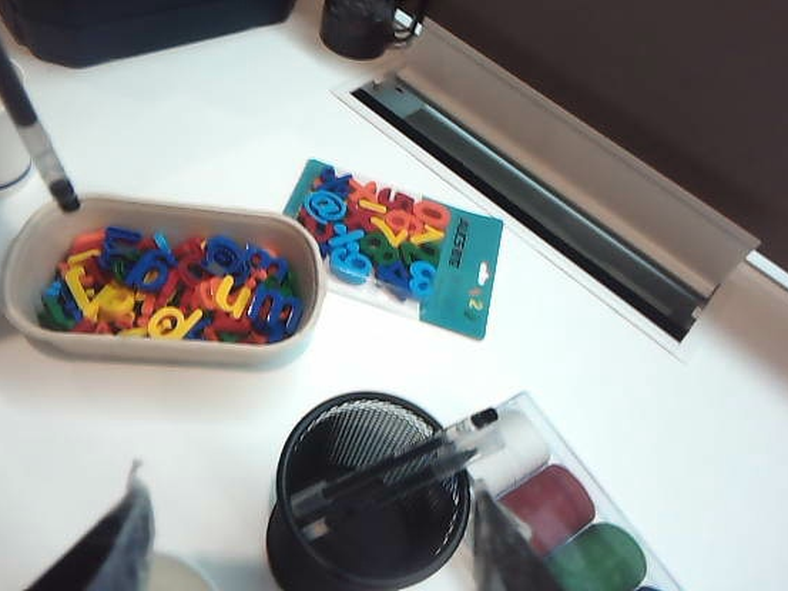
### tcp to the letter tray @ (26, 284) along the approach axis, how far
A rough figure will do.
about 26 centimeters

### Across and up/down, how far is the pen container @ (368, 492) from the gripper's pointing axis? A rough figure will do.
right by 1 centimeter and down by 20 centimeters

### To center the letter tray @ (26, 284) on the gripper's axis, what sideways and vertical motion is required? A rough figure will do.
left by 20 centimeters and down by 14 centimeters

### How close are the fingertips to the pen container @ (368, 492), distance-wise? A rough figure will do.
about 25 centimeters

